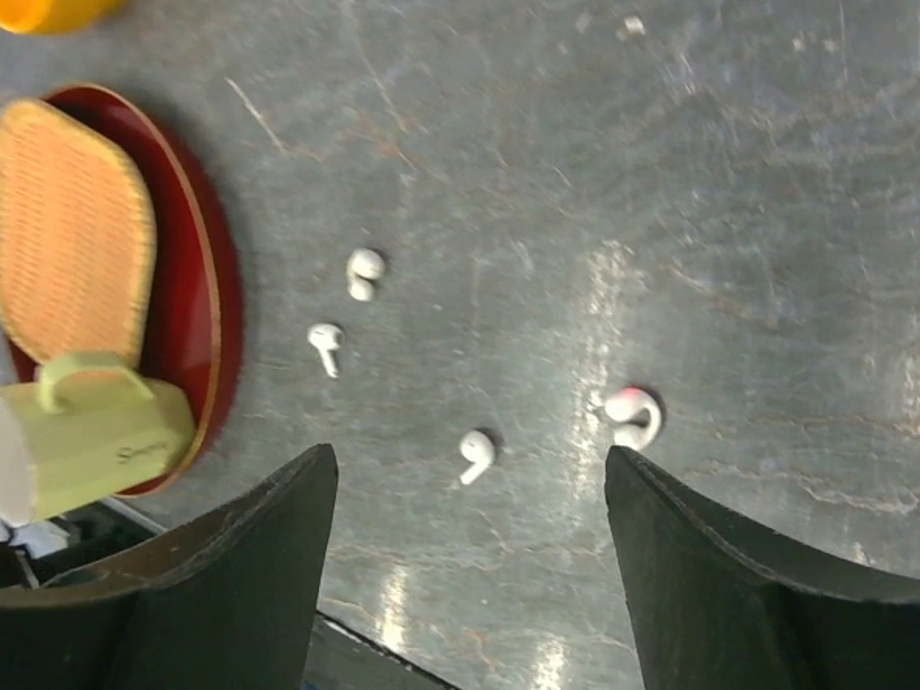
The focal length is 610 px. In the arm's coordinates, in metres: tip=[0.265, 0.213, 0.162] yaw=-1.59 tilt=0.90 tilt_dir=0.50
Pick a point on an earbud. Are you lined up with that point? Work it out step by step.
Earbud: at (365, 268)
Spot straight below the gripper: (640, 389)
Error right in the image ≈ -0.146 m
Error up in the image ≈ 0.056 m
Image right, in the arm's axes = (cos(yaw), sin(yaw)) = (cos(-1.59), sin(-1.59)) = (-0.019, -1.000)
Image up, in the arm's axes = (-sin(yaw), cos(yaw)) = (1.000, -0.019)
Move = error right × image right + error up × image up = -0.146 × (-0.019, -1.000) + 0.056 × (1.000, -0.019) = (0.059, 0.145) m
New position = tip + move = (0.265, 0.213) + (0.059, 0.145) = (0.324, 0.358) m
Distance to move = √(0.059² + 0.145²) = 0.157 m
Lined up (within 0.02 m)? 0.157 ≥ 0.02, so no
